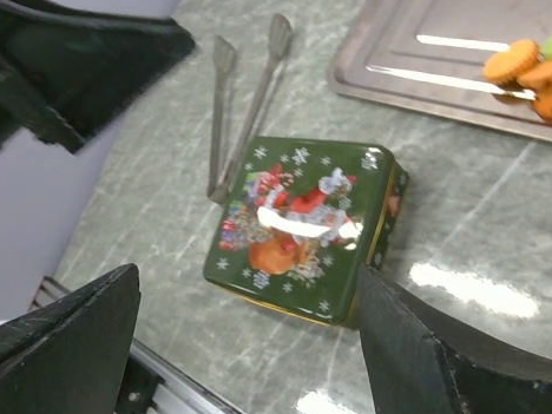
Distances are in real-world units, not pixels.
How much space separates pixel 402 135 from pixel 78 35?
1.150 ft

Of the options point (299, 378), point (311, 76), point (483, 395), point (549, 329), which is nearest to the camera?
point (483, 395)

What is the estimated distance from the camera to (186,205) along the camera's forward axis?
662 mm

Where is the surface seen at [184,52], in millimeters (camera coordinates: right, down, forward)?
(-49, -82, 247)

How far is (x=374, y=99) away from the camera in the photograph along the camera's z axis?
0.518 metres

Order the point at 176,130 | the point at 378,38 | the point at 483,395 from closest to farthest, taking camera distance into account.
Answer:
the point at 483,395 < the point at 378,38 < the point at 176,130

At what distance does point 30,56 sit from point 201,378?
1.360 feet

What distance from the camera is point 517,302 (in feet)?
1.208

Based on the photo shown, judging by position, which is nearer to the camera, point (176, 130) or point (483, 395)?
point (483, 395)

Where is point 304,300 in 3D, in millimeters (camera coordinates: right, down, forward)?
(26, 84, 415)

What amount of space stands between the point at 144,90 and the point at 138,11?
0.733 metres

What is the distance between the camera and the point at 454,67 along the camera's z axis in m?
0.481

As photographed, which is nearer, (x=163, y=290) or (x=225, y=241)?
(x=225, y=241)

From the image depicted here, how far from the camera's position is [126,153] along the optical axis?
81.7 centimetres

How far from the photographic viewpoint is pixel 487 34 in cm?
47.3

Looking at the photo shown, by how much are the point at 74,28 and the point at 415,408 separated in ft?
0.723

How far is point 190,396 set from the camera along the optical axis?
529mm

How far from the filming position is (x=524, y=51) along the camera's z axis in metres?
0.414

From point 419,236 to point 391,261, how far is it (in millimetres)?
35

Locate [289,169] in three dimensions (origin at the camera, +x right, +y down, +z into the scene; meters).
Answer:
(0.013, -0.038, 0.474)

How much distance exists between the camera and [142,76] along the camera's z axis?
24.2 centimetres

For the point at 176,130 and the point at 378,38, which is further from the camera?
the point at 176,130

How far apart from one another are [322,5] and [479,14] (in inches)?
9.04
